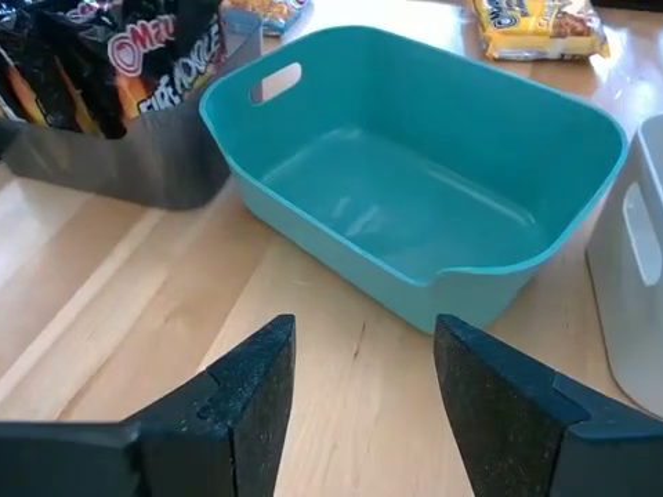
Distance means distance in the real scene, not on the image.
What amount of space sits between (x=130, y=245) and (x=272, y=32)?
304 millimetres

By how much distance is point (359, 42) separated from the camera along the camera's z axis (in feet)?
1.040

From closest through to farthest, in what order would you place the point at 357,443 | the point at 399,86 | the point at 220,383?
the point at 220,383 < the point at 357,443 < the point at 399,86

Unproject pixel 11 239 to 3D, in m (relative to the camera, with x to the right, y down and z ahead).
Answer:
(-0.214, -0.006, 0.292)

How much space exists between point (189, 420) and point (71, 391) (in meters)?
0.208

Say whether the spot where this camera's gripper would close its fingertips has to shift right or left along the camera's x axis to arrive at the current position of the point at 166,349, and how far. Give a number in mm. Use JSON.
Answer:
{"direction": "left", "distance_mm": 97}

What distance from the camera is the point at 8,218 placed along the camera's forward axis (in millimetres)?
304

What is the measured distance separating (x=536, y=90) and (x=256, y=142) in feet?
0.576

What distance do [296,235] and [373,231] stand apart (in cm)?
5.5

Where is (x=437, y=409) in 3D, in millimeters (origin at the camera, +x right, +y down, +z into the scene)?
(52, 79, 219)

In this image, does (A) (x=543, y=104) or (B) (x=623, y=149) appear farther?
(A) (x=543, y=104)

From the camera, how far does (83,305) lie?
0.258 metres

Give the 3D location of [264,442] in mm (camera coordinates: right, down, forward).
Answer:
(-11, 33, 75)

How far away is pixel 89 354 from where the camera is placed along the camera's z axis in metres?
0.238

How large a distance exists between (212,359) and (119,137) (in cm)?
14.6

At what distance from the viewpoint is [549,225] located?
283mm

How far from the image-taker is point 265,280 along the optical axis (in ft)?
0.883

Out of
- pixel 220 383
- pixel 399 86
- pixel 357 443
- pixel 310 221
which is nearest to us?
pixel 220 383

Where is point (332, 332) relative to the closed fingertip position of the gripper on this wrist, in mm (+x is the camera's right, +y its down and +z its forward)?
(-7, 26, 138)

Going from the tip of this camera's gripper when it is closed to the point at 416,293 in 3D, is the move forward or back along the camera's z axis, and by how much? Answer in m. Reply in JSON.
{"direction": "forward", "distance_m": 0.103}

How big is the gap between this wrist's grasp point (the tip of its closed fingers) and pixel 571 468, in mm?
59

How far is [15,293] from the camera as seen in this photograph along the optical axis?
263 mm

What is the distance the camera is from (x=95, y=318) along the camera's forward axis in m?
0.253

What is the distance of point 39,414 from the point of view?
0.216 meters

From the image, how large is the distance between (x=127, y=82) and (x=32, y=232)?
12.6cm

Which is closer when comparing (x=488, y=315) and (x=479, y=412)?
(x=479, y=412)

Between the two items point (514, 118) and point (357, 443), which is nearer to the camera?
point (357, 443)
